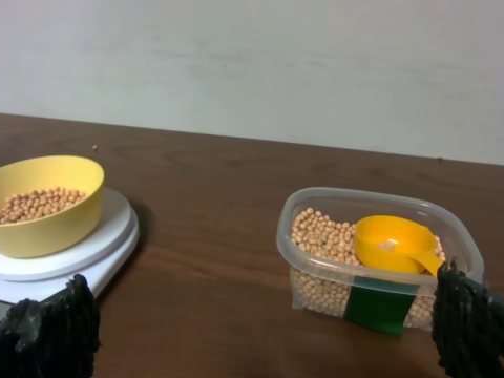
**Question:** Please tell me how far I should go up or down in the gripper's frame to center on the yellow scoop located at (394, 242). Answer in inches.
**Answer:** It's 4 in down in the gripper's frame.

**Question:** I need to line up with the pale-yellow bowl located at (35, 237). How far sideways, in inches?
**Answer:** About 7 in left, I think.

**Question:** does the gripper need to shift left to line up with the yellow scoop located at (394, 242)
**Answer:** No

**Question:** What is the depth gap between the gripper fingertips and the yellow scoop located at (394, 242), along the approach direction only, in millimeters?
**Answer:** Approximately 179 mm.

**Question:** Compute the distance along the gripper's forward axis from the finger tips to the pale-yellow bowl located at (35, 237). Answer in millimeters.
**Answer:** 156 mm ahead.

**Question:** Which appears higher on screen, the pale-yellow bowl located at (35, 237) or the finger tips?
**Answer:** In the camera image, the pale-yellow bowl located at (35, 237) appears higher than the finger tips.

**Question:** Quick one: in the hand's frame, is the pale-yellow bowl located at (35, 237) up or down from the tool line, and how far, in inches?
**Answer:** You'd move 3 in down.

